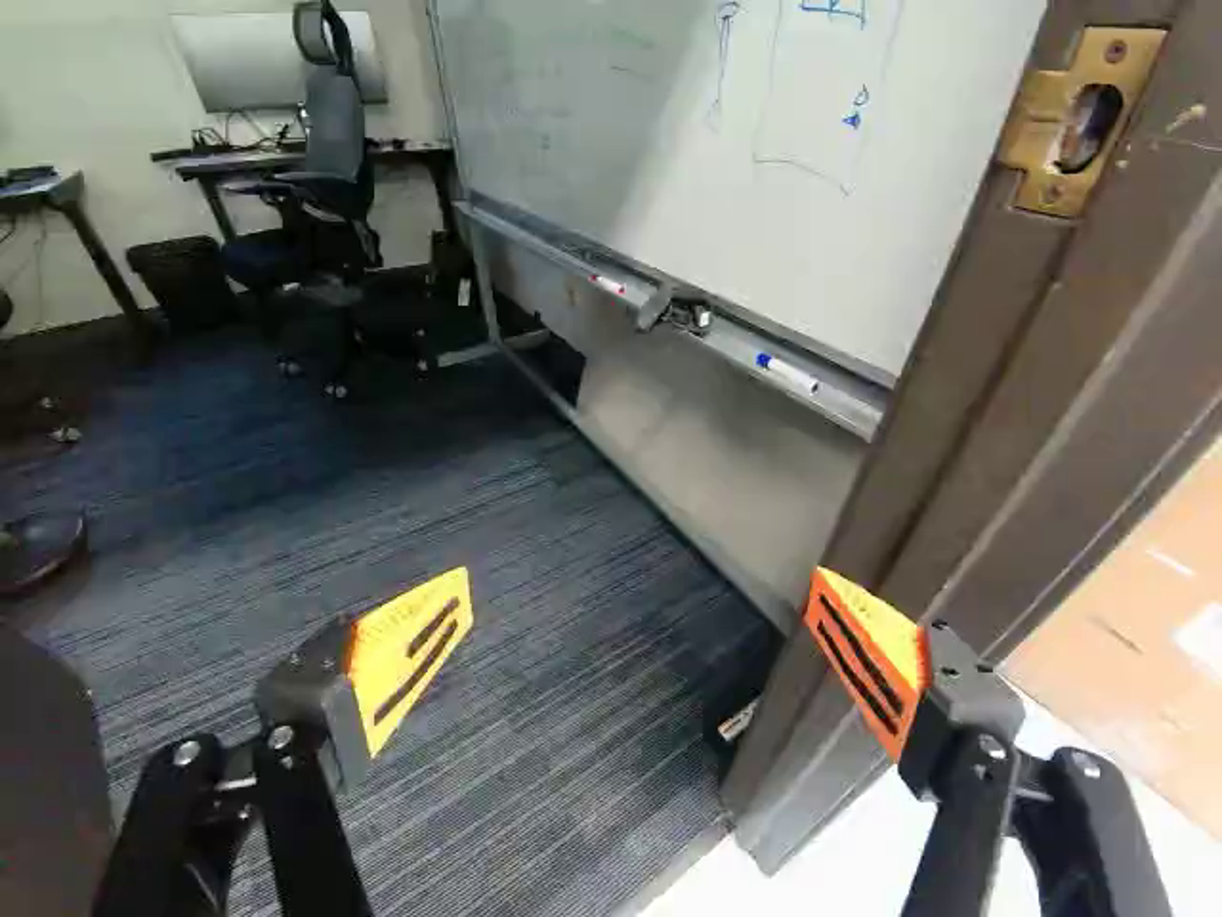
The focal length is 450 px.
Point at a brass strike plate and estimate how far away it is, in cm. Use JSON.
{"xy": [1117, 58], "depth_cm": 16.7}
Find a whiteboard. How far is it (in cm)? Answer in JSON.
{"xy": [783, 153], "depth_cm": 62.2}
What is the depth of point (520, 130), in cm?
120.5
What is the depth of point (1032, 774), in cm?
10.2
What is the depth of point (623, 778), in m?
0.86
